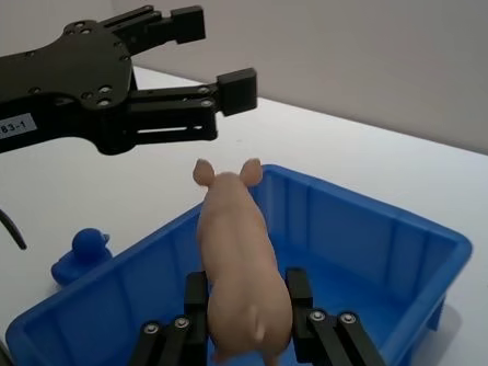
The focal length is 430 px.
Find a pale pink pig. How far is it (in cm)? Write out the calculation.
Location: (237, 255)
Edges: (204, 269), (275, 261)
Size in the image = sqrt((275 - 204)^2 + (269 - 261)^2) = 71 px
True size: about 2.7 cm
Depth = focal length * true size / size in the image = 430 * 2.7 / 71 = 16.4 cm
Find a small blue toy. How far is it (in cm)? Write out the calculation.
Location: (84, 253)
Edges: (51, 272), (108, 236)
Size in the image = sqrt((108 - 51)^2 + (272 - 236)^2) = 67 px
True size: about 5.3 cm
Depth = focal length * true size / size in the image = 430 * 5.3 / 67 = 34.0 cm
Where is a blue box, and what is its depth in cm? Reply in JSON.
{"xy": [379, 240], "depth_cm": 32.3}
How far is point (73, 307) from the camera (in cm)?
26.4
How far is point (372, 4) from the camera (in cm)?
53.1
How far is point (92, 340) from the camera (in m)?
0.281
